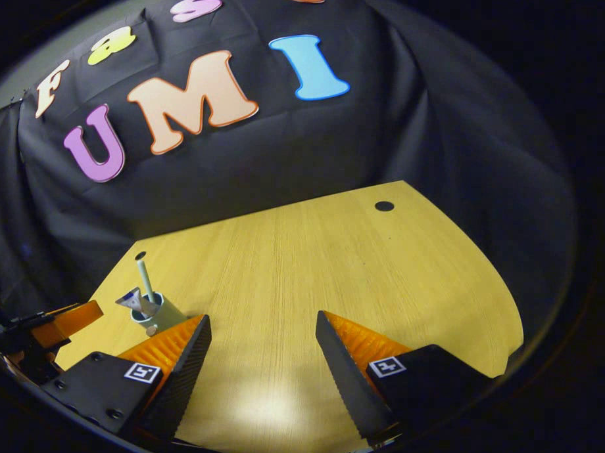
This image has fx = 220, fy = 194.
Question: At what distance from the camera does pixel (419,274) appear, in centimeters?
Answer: I'd estimate 33.5cm.

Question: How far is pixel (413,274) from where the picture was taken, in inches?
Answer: 13.3in, roughly.

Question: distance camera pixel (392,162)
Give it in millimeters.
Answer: It's roughly 656mm from the lens.

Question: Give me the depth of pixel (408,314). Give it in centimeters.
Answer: That's 27.3cm.

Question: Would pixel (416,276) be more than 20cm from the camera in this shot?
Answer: Yes.

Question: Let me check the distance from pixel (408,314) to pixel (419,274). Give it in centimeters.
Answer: ~9.4cm

